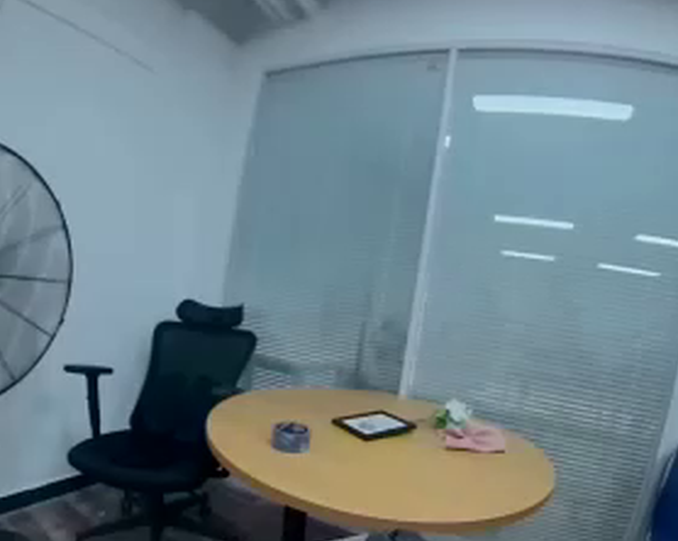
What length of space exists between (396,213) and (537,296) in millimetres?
691

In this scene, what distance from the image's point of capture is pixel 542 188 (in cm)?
135.5

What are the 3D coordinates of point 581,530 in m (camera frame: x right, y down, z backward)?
(0.960, 0.991, -1.030)

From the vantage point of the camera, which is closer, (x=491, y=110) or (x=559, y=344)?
(x=559, y=344)

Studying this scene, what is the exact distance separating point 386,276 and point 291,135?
931 millimetres

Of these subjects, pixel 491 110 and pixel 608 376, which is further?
pixel 491 110

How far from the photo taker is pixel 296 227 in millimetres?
1845

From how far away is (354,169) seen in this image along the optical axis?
68.83 inches

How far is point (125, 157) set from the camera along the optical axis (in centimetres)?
162.9

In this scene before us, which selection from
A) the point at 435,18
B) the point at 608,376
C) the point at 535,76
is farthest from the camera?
the point at 435,18

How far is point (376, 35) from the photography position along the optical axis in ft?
5.920

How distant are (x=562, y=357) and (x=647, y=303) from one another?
0.388m

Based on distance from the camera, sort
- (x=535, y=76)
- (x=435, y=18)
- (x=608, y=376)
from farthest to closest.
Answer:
(x=435, y=18) → (x=535, y=76) → (x=608, y=376)

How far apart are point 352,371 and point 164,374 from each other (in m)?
0.869

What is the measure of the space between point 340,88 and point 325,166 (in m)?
0.429

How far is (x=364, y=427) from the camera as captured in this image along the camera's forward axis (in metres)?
0.930

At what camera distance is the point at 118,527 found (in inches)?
42.76

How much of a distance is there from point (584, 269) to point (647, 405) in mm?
578

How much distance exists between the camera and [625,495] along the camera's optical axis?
98.8 centimetres

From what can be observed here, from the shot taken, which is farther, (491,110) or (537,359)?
(491,110)

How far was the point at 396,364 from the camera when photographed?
1.519 m

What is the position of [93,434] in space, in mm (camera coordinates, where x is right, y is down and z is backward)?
(-977, 595, -1216)

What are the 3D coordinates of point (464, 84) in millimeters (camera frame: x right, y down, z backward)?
(538, -855, -1569)
